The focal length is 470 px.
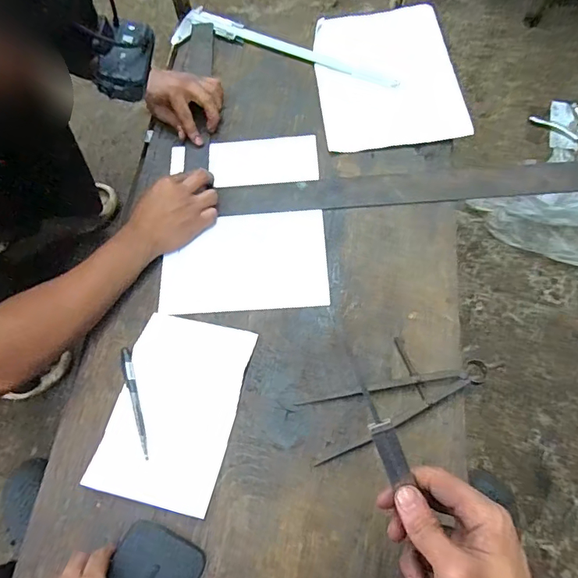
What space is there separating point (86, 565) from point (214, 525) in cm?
12.4

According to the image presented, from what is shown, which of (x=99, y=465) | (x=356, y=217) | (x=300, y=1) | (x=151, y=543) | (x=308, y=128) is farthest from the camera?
(x=300, y=1)

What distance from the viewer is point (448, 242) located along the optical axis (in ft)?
2.023

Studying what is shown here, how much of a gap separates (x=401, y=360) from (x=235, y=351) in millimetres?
197

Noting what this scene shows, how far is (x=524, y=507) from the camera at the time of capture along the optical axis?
28.72 inches

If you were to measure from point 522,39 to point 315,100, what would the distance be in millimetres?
871

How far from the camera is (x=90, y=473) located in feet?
1.638

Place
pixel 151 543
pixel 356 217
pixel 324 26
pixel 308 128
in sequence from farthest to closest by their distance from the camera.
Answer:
pixel 324 26 > pixel 308 128 > pixel 356 217 > pixel 151 543

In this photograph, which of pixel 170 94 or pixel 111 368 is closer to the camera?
pixel 111 368

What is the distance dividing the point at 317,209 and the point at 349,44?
13.23 inches

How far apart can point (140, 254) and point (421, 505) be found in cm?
44.3

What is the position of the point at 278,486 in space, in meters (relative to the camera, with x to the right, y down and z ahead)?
(-0.012, 0.209, 0.490)

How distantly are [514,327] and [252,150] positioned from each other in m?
0.573

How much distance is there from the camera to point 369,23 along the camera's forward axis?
0.812m

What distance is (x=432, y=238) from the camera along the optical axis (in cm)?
62.3

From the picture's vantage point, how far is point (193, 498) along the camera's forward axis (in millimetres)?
490

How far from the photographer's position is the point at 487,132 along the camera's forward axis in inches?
44.67

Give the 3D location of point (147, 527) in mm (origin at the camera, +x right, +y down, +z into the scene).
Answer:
(-141, 239, 461)

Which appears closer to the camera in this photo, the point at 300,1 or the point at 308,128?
the point at 308,128

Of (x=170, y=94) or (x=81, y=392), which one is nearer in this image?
(x=81, y=392)

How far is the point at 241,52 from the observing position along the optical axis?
0.818 meters

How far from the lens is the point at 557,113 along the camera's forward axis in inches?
43.82

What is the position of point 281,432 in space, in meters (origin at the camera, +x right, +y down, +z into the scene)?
(-0.009, 0.159, 0.516)
